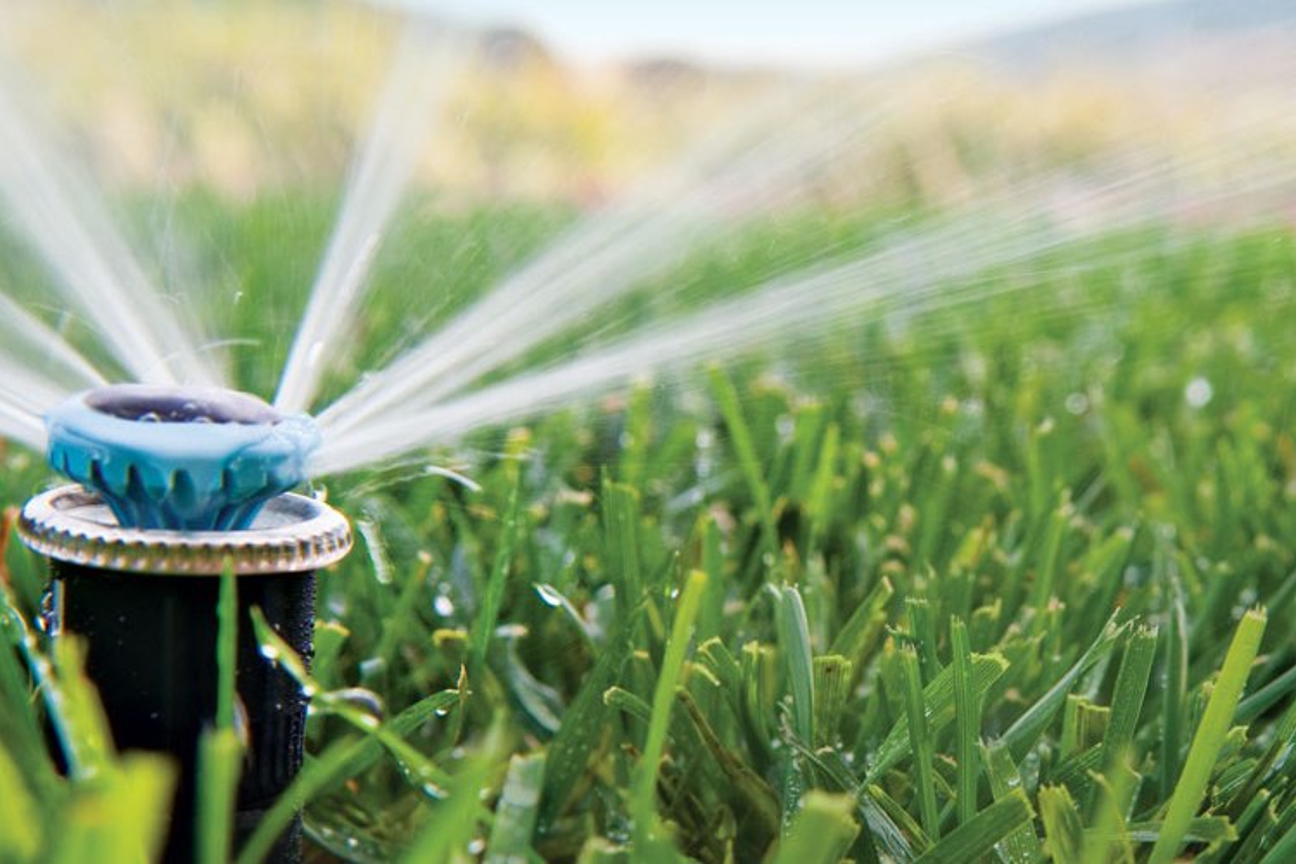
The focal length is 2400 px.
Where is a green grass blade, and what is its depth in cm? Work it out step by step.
Pixel: (664, 709)
Endpoints: (645, 842), (693, 571)
Apparent size = √((693 - 645)² + (842 - 571)²) = 275 px
True size ≈ 2.6 cm
Depth = focal length × true size / apparent size = 2400 × 2.6 / 275 = 22.7 cm
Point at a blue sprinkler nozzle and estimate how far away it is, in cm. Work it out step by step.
Pixel: (178, 451)
Endpoints: (50, 441), (306, 465)
Apparent size = √((306 - 50)² + (465 - 441)²) = 257 px
True size ≈ 2.4 cm
Depth = focal length × true size / apparent size = 2400 × 2.4 / 257 = 22.4 cm
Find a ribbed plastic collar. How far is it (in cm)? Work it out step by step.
Pixel: (185, 552)
Endpoints: (19, 531), (351, 543)
Apparent size = √((351 - 19)² + (543 - 531)²) = 332 px
True size ≈ 3.1 cm
Depth = focal length × true size / apparent size = 2400 × 3.1 / 332 = 22.4 cm
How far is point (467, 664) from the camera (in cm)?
29.1
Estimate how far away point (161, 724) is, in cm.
22.5
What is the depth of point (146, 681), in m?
0.22
